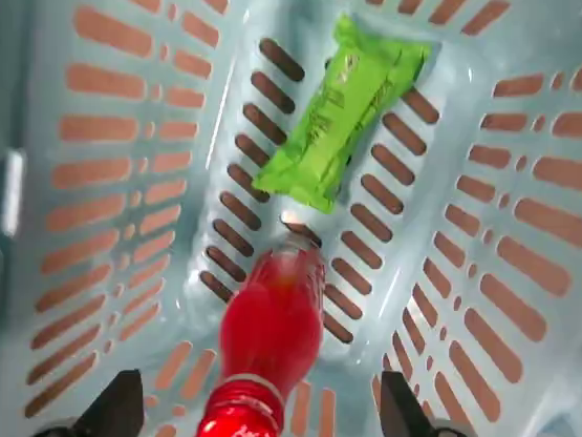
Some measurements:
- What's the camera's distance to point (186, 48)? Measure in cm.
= 22.2
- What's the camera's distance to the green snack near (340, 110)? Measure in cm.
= 23.7
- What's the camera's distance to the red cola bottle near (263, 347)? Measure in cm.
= 17.0
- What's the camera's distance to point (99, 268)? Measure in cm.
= 20.7
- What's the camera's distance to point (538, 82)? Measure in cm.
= 19.9
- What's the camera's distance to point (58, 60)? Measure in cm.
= 14.0
